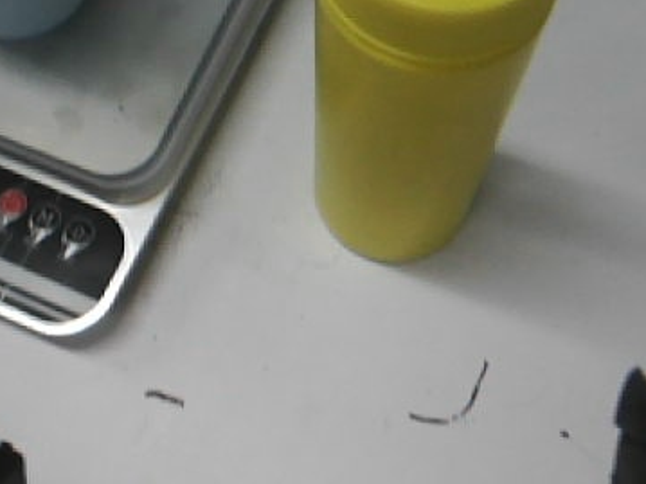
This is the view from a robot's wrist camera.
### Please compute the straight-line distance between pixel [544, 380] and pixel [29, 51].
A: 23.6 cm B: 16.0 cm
A

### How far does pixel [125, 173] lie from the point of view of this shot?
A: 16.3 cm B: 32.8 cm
B

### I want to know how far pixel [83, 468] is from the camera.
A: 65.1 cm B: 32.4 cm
B

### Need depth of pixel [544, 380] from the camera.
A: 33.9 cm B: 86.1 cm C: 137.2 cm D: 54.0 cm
A

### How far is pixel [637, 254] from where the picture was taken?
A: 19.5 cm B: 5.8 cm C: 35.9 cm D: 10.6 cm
C

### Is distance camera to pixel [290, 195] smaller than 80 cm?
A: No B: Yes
B

